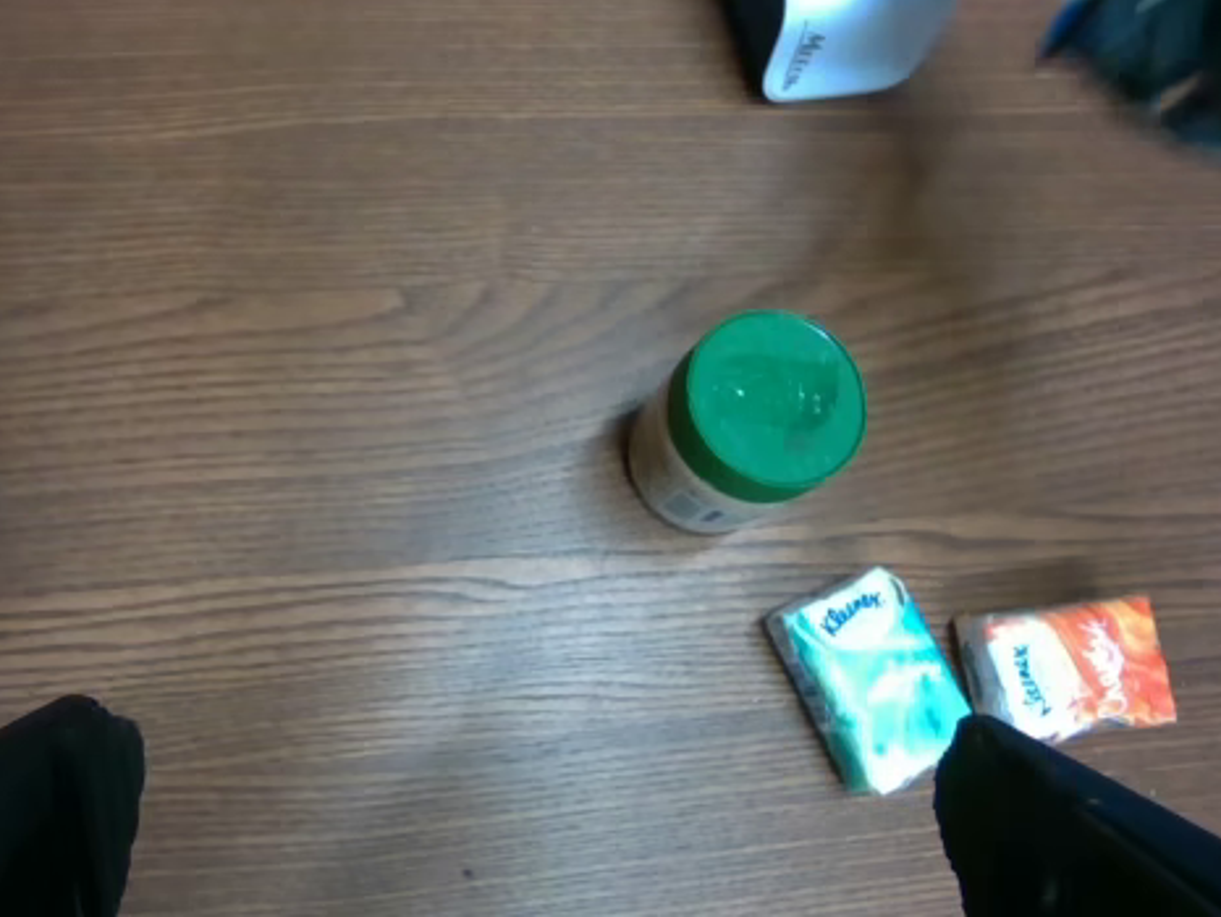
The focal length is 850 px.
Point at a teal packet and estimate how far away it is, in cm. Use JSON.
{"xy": [873, 677], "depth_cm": 32.5}
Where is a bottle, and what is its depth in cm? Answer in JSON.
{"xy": [837, 30], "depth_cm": 39.2}
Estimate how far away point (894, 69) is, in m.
0.425
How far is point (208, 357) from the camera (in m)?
0.356
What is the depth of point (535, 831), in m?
0.321
